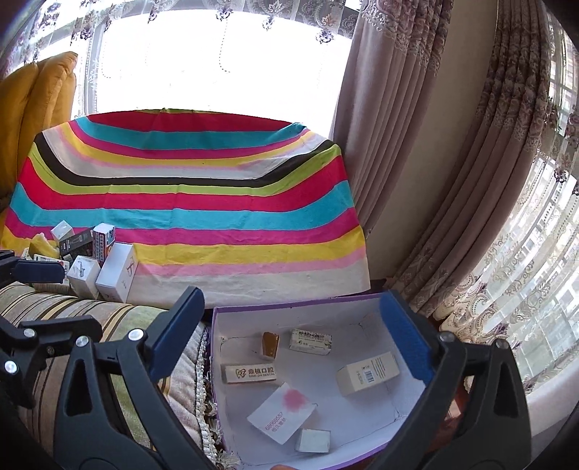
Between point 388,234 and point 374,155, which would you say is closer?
point 374,155

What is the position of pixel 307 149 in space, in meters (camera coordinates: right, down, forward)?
(0.041, -0.206, 0.589)

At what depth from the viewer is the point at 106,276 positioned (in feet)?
0.69

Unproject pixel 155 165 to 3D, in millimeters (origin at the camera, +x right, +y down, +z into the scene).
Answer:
(-407, -176, 552)

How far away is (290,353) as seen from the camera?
0.34m

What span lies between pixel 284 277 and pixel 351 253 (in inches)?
5.76

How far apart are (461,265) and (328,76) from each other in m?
0.90

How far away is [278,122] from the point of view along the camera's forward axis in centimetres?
72.5

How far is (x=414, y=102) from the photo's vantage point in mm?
521

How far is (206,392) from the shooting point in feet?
0.55

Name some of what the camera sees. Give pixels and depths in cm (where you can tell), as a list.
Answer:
- purple box (366, 303): 36.6 cm
- bright striped cloth (188, 217): 41.2 cm
- yellow cushion (36, 109)

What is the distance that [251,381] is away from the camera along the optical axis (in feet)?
0.92

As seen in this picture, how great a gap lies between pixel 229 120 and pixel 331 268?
584 mm

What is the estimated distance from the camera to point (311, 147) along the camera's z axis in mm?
585

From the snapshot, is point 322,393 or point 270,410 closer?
point 270,410

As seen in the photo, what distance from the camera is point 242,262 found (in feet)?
1.18

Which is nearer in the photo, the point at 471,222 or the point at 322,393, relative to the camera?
the point at 322,393

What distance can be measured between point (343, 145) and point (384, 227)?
476mm
